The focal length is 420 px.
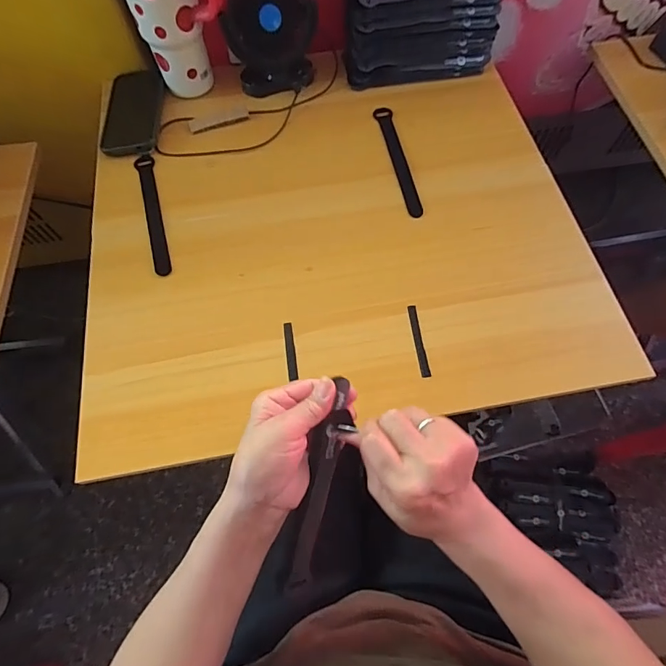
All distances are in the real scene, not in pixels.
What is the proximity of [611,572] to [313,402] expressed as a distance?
0.878 metres

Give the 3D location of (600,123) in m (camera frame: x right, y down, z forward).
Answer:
(0.735, -0.575, 1.159)

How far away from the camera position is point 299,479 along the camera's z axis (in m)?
0.333

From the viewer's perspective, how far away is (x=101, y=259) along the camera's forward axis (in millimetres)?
509

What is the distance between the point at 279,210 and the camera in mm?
546

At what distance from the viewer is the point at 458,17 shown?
57.8cm

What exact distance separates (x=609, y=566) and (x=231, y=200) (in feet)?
3.247

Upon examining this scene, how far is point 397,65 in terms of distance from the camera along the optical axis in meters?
0.606

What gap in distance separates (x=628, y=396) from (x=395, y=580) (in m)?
0.844

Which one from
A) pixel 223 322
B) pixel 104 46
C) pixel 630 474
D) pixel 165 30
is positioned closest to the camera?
pixel 223 322

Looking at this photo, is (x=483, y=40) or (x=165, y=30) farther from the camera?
(x=483, y=40)

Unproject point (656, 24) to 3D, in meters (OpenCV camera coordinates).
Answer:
(0.563, -0.536, 0.732)

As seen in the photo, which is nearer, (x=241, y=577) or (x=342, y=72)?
(x=241, y=577)

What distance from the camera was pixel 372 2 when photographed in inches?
21.63

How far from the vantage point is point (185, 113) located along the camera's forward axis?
617 mm

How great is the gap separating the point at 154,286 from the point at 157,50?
339 millimetres

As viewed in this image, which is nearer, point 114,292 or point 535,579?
point 535,579

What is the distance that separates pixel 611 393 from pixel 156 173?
1089 mm

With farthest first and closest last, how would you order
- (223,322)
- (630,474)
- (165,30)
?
1. (630,474)
2. (165,30)
3. (223,322)

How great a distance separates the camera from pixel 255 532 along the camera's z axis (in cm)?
31.8

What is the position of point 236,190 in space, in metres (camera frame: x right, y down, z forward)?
(-0.127, -0.188, 0.555)

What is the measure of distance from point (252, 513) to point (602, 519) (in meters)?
0.835

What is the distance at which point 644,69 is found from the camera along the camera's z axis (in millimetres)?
672
